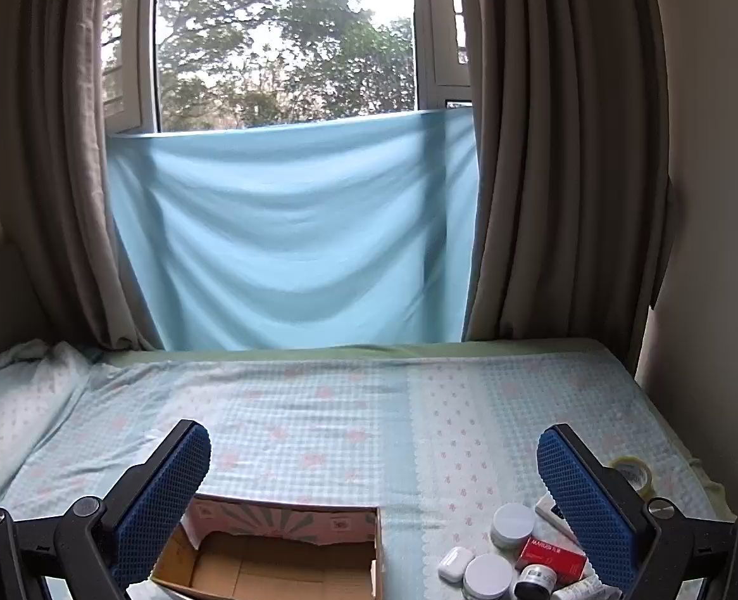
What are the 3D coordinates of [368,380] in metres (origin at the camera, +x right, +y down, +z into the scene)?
(-0.003, 0.210, 1.011)

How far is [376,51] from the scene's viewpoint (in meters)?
0.986

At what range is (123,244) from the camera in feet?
3.608

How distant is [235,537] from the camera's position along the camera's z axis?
53.3 cm

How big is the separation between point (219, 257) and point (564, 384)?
1075mm

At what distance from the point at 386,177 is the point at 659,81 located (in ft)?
2.665

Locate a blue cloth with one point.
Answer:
(287,244)

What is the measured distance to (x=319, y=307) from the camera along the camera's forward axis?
123.2 cm

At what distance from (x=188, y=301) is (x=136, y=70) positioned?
0.843 meters

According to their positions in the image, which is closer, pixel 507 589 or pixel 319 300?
pixel 507 589

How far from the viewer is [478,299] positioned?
0.999 meters

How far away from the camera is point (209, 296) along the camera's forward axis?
1.232m

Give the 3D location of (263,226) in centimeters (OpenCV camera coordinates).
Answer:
(-32.1, -22.6, 115.0)

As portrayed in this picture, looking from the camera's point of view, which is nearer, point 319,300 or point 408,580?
point 408,580

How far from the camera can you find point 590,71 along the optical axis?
72.7 centimetres

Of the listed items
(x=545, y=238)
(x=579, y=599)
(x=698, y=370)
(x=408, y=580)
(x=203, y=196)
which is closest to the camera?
(x=579, y=599)

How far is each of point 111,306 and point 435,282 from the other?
1.048 m

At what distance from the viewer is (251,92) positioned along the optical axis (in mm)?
1044

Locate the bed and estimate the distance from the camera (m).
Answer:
(312,408), 0.909 m
